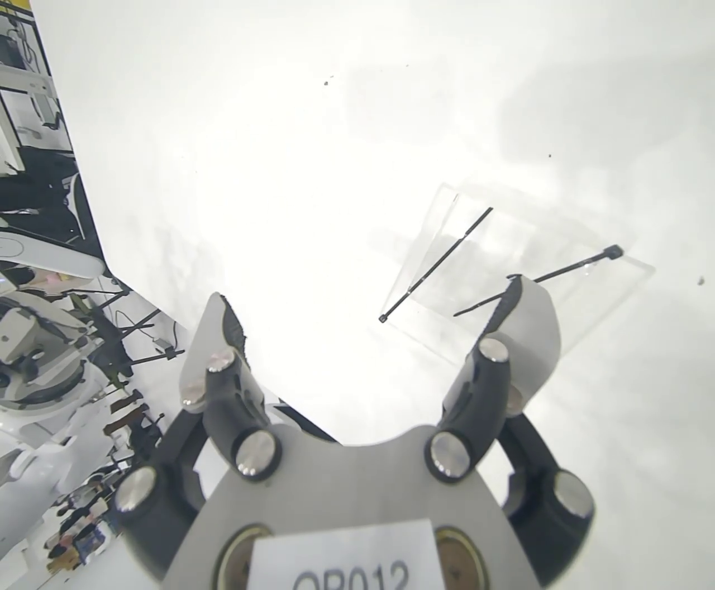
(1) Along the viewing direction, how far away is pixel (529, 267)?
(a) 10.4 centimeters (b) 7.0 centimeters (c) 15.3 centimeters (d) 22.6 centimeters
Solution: c
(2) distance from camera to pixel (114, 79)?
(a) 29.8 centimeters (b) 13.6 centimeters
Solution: a
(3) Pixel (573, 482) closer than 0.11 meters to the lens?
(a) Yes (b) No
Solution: a
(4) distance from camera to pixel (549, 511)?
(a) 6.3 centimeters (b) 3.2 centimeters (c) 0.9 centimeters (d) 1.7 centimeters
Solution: a
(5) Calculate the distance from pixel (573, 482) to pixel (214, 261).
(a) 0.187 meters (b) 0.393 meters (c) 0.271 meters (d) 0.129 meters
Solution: b
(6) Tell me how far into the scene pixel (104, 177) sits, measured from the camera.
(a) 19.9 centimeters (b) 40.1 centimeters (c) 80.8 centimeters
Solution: b
